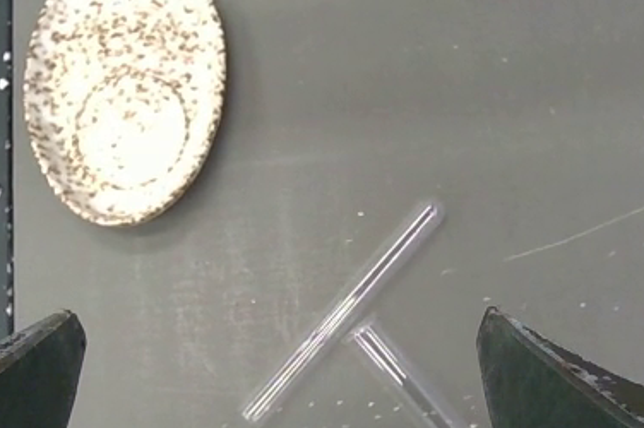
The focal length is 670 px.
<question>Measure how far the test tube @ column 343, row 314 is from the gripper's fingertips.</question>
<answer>About 0.202 m</answer>
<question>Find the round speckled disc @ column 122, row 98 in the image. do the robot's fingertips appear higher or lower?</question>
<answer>Lower</answer>
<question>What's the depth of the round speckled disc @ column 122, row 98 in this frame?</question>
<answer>About 0.375 m</answer>
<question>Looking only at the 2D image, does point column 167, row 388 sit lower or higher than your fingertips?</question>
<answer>Lower</answer>
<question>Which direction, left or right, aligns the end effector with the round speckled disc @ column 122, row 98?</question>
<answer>Left</answer>
